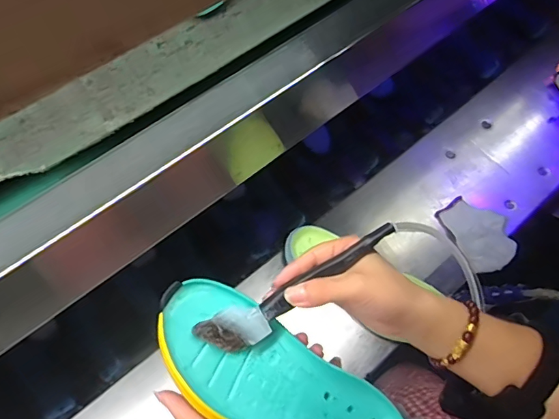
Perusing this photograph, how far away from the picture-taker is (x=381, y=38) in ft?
3.121

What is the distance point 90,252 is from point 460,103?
0.848 metres

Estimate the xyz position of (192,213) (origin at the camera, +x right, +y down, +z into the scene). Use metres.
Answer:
(-0.156, 0.007, 0.839)

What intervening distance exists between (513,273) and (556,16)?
617 millimetres

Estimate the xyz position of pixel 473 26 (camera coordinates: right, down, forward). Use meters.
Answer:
(0.430, -0.406, 0.998)

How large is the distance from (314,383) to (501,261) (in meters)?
0.515

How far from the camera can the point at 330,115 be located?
0.926m

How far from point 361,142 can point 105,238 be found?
540mm

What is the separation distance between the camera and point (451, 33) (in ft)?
3.253

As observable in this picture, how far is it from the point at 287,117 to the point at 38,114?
0.542 m

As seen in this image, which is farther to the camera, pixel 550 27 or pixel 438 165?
pixel 550 27

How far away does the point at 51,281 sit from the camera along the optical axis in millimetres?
769

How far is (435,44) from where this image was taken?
0.984 metres

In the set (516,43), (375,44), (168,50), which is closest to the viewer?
(168,50)

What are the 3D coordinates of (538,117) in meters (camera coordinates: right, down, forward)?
(0.534, -0.191, 0.921)

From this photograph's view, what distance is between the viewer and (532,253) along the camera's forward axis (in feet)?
3.222

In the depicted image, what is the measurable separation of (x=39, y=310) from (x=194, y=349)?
510 mm

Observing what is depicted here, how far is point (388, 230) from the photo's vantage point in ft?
1.209

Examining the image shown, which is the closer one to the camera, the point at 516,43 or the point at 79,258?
the point at 79,258

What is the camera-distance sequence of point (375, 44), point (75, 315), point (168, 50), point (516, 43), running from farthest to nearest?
point (516, 43) > point (375, 44) > point (75, 315) > point (168, 50)

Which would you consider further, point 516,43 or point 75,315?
point 516,43

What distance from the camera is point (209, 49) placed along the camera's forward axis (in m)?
0.422

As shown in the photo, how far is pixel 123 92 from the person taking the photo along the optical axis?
0.397m
